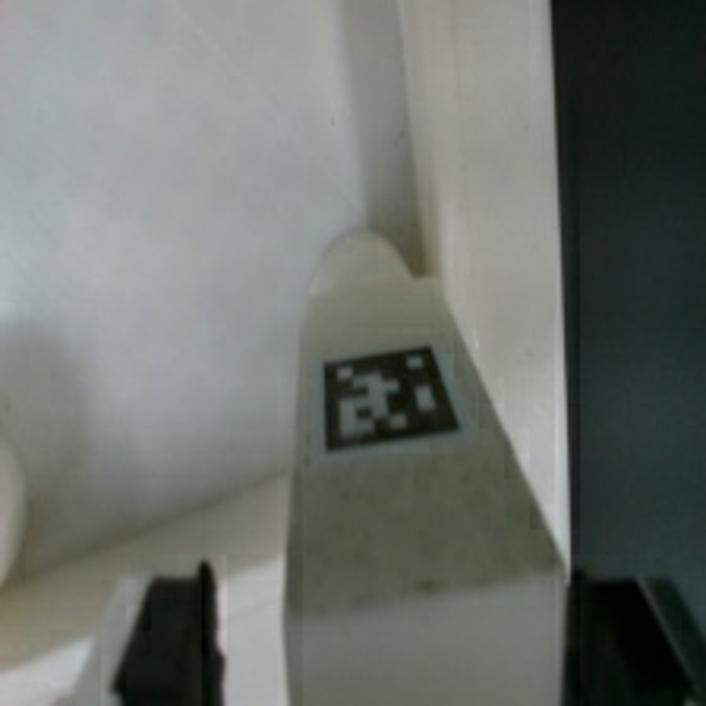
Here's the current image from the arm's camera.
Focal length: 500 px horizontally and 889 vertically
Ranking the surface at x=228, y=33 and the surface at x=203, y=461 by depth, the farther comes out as the surface at x=203, y=461.
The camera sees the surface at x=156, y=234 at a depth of 5.2 inches.
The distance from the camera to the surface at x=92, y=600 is 5.3 inches.
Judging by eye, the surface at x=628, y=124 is 5.5 inches from the camera.
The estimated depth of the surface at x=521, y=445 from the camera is 4.8 inches.
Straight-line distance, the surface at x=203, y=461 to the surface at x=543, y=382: 3.7 inches.
